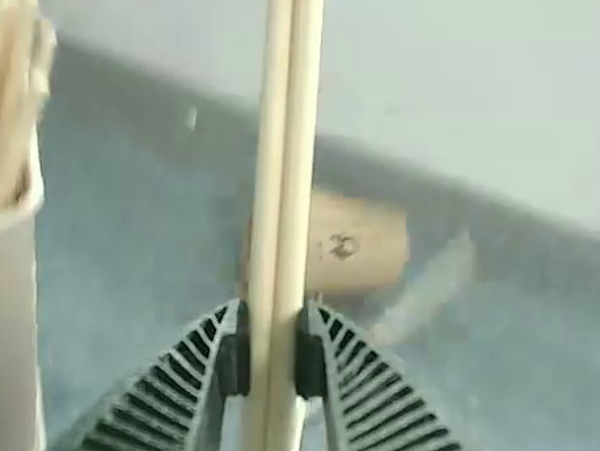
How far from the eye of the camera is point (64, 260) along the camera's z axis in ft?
1.164

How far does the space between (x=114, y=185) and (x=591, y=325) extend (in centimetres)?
35.6

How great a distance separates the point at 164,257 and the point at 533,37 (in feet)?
1.103

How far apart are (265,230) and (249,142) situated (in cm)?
37.7

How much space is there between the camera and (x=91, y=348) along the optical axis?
0.318m

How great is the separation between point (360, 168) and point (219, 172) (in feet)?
0.416

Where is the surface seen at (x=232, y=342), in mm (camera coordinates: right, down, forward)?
(-13, 22, 114)

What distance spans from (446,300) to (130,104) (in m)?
0.294

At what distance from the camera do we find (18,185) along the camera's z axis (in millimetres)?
189

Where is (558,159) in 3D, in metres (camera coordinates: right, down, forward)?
(0.233, -0.060, 0.526)

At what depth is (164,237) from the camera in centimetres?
38.7

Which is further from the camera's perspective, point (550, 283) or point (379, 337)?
point (550, 283)

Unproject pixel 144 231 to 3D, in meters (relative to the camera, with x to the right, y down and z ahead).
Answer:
(-0.101, 0.004, 0.387)

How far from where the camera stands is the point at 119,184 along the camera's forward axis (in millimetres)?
413

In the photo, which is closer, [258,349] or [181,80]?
[258,349]

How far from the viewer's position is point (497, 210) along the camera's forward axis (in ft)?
1.693

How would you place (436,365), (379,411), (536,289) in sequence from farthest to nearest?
(536,289)
(436,365)
(379,411)

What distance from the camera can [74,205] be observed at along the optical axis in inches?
15.25

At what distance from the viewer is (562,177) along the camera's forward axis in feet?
1.758

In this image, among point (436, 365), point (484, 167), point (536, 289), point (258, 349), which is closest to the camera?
point (258, 349)

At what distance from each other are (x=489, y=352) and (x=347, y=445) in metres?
0.325

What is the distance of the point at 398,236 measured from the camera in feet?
1.433

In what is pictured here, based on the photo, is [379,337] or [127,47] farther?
[127,47]
